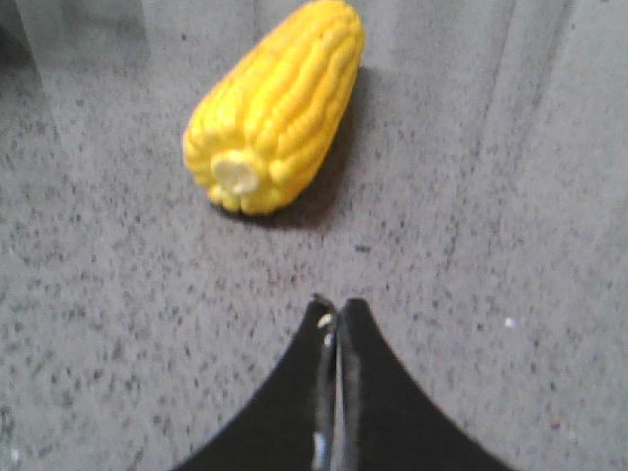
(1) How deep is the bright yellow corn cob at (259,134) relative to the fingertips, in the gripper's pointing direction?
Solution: 3.5 inches.
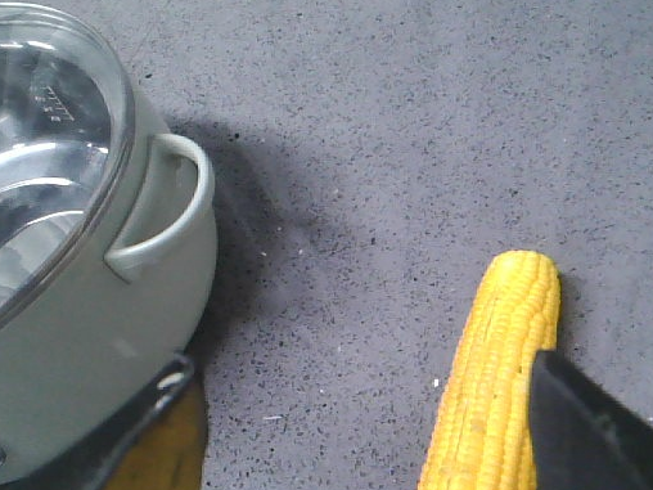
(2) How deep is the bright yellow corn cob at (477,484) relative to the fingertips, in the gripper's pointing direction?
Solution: 4.7 inches.
